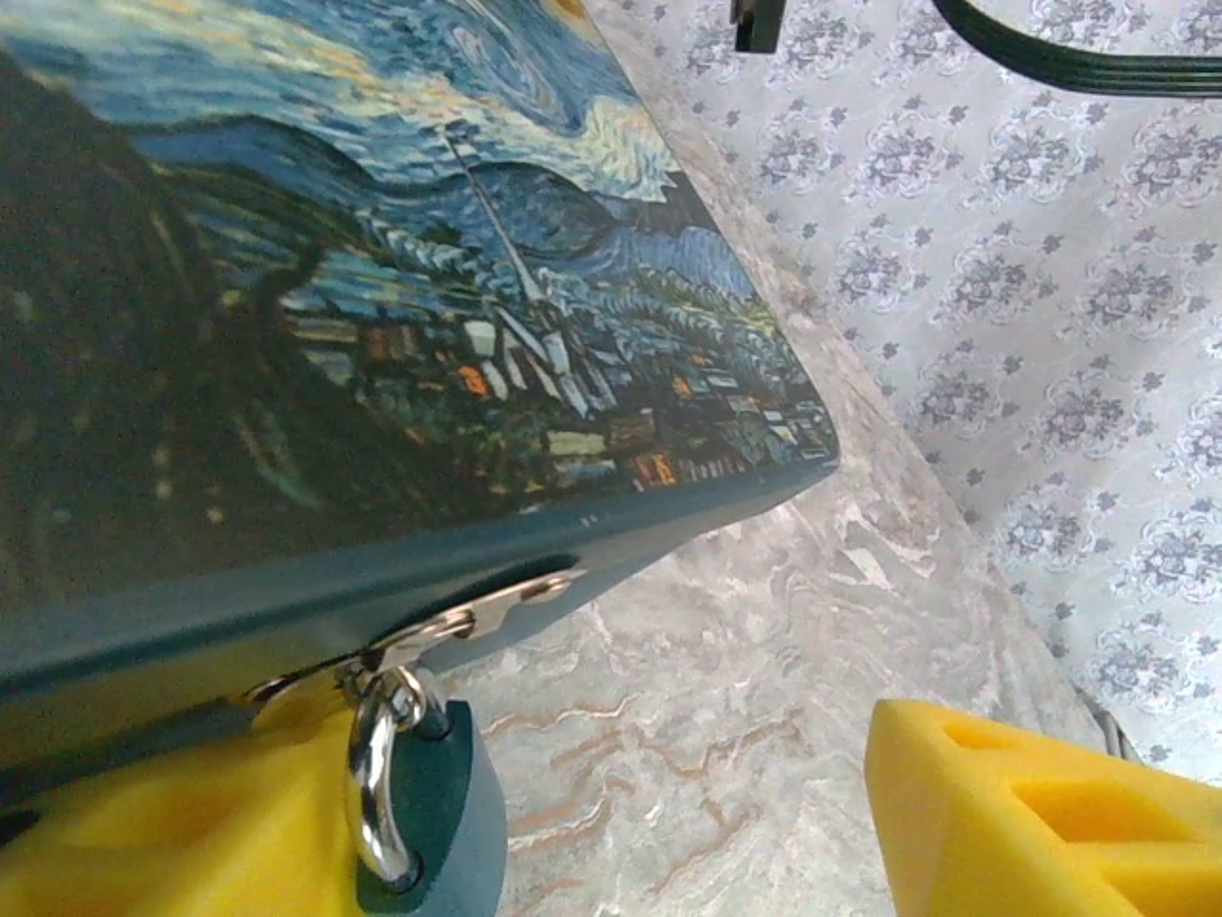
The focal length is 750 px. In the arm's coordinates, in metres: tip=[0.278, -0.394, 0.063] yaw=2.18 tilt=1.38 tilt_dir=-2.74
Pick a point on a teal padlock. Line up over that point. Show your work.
Teal padlock: at (424, 812)
Where the gripper would land: (411, 846)
Error right in the image ≈ -0.018 m
Error up in the image ≈ -0.010 m, ignoring height (the point only appears above the landing spot because of the viewpoint)
Image right, in the arm's axes = (cos(yaw), sin(yaw)) = (cos(2.18), sin(2.18)) = (-0.572, 0.820)
Image up, in the arm's axes = (-sin(yaw), cos(yaw)) = (-0.820, -0.572)
Move = error right × image right + error up × image up = -0.018 × (-0.572, 0.820) + (-0.010) × (-0.820, -0.572) = (0.018, -0.009) m
Goal = tip + move = (0.278, -0.394) + (0.018, -0.009) = (0.296, -0.403) m
Length of the move = √(0.018² + (-0.009)²) = 0.02012 m
Lined up already (within 0.02 m)? 0.02012 ≥ 0.02, so no
